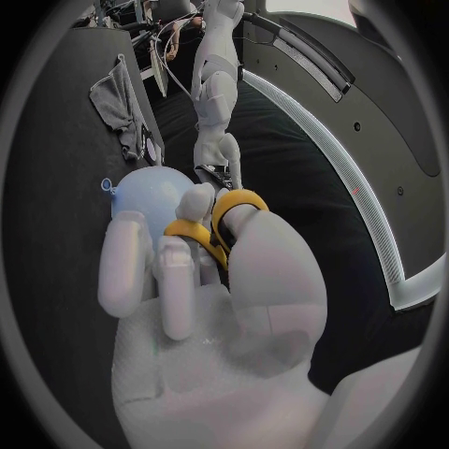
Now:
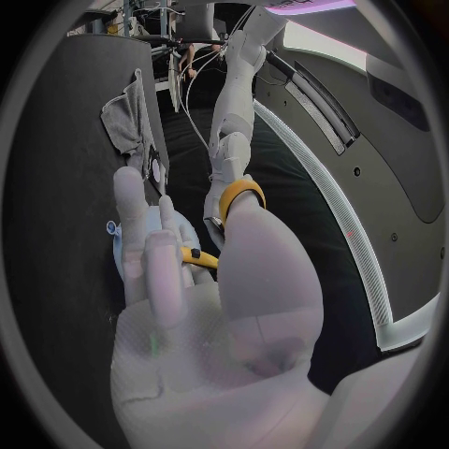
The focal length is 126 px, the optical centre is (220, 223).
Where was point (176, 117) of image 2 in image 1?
[165, 103]
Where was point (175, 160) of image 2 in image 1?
[170, 143]
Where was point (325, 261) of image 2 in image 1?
[333, 220]
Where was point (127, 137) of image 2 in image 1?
[118, 116]
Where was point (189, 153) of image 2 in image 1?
[183, 134]
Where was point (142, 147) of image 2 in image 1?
[134, 125]
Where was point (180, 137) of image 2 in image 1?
[172, 120]
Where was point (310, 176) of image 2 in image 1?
[309, 137]
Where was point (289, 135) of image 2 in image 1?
[284, 99]
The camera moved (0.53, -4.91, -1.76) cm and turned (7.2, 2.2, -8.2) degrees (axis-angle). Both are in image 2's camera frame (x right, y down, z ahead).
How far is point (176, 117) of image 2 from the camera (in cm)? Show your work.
Match in image 1: (165, 103)
Lens distortion: too large to triangulate
Depth ~ 188.1 cm
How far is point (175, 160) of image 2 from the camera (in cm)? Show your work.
Match in image 1: (170, 143)
Lens distortion: too large to triangulate
Depth ~ 124.2 cm
